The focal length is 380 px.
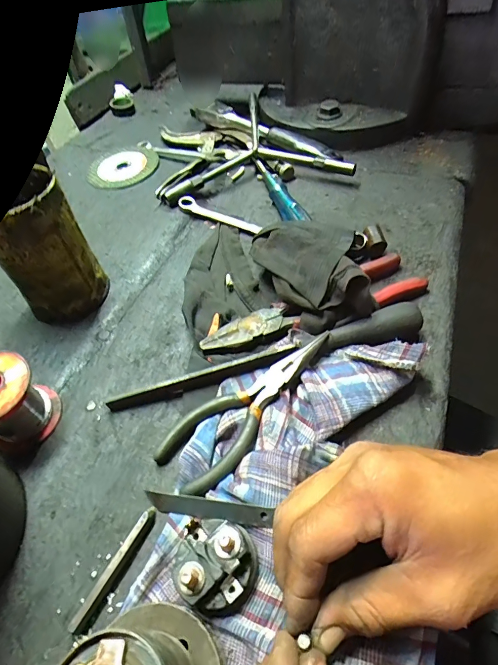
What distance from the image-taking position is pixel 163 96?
0.711 metres

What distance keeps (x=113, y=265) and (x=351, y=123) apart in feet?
1.118

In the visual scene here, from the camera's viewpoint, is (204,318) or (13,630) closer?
(13,630)

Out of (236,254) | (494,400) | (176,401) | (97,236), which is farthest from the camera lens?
(494,400)

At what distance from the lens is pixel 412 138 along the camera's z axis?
491 mm

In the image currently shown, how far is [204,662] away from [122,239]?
1.247ft

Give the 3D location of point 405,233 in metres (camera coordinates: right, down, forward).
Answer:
(0.160, -0.101, 0.387)

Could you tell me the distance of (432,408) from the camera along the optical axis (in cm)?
27.2

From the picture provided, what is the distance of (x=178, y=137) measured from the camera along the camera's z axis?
1.843ft

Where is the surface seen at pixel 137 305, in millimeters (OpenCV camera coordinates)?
(-107, -26, 362)

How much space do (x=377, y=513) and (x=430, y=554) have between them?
0.027m

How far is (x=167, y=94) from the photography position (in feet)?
2.344

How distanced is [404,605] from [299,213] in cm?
32.7

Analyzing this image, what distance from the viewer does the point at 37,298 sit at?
329 mm

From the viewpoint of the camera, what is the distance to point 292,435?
0.252 meters

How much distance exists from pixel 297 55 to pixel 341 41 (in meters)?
0.056

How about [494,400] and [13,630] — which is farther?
[494,400]

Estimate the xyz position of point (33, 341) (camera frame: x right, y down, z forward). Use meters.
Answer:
(-0.195, 0.008, 0.341)

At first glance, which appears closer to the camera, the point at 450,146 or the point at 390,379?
the point at 390,379

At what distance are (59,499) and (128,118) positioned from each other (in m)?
0.630

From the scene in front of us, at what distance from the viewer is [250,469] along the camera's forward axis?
243 mm

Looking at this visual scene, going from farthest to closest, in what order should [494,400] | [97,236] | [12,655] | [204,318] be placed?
1. [494,400]
2. [97,236]
3. [204,318]
4. [12,655]

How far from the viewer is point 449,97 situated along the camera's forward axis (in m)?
0.485
